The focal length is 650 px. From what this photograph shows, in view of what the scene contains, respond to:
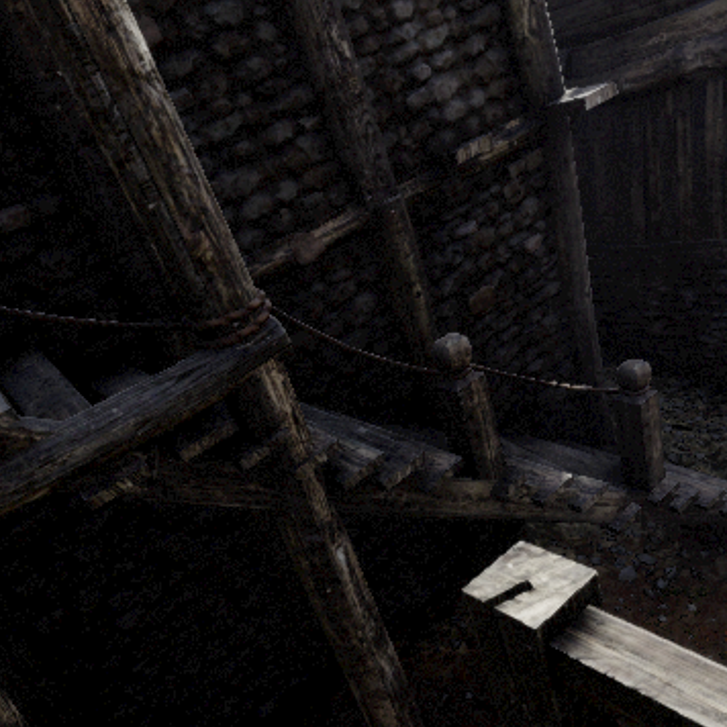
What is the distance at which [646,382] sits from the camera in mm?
6095

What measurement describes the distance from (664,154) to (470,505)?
24.3 ft

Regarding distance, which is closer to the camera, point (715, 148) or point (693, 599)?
point (693, 599)

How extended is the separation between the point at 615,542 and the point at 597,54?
715cm

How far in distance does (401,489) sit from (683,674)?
306cm

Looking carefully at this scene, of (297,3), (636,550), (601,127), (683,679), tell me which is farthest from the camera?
(601,127)

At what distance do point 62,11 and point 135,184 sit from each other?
0.75 meters

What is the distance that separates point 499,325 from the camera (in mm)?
8014

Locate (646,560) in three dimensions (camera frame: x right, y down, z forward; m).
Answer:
(3.49, 2.48, 8.02)

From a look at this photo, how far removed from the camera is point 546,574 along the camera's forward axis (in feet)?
6.43

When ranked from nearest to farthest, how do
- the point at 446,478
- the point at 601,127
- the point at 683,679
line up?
the point at 683,679 → the point at 446,478 → the point at 601,127

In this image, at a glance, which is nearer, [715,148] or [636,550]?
[636,550]

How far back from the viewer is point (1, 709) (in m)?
3.20

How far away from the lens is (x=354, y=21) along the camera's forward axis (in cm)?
649

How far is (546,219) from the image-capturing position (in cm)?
818

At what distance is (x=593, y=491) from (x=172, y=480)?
372 cm

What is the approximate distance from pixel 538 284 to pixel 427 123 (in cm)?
241

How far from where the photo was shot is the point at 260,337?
151 inches

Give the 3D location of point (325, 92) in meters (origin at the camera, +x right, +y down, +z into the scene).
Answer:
(-0.36, -2.33, 6.31)

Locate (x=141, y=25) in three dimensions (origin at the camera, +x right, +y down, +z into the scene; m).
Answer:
(-1.72, -2.53, 5.46)

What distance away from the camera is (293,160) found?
628 cm

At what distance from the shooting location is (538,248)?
26.4 ft
